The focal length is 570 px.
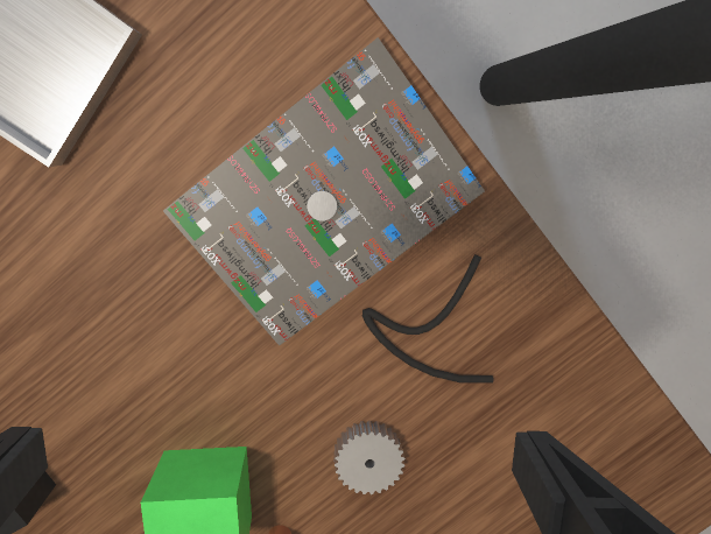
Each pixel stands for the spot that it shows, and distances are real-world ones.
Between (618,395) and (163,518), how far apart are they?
1.144 ft

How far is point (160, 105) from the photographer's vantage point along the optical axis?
37.8 centimetres

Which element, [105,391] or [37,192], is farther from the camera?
[105,391]

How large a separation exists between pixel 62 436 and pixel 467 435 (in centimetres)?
31.1

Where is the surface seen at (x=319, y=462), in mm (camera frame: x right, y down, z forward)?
(-28, 153, 449)

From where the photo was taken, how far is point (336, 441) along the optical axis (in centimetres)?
44.5

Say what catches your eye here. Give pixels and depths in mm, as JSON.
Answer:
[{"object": "gear", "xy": [368, 457], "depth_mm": 431}, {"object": "coin", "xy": [322, 205], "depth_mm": 386}, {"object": "block", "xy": [197, 514], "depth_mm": 381}, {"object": "book", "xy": [344, 156], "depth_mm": 382}, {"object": "tray", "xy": [20, 49], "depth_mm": 361}]

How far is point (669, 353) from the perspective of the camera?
149.8cm

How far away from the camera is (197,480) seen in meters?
0.398

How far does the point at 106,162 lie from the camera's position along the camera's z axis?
38.4cm

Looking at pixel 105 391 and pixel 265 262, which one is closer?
pixel 265 262

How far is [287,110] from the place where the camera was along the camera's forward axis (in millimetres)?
385

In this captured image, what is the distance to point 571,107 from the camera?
1331mm

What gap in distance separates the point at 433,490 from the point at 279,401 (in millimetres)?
146

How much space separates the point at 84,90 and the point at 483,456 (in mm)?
394

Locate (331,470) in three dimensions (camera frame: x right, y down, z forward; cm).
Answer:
(-1.9, 16.0, 45.1)

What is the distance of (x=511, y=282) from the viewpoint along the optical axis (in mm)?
425
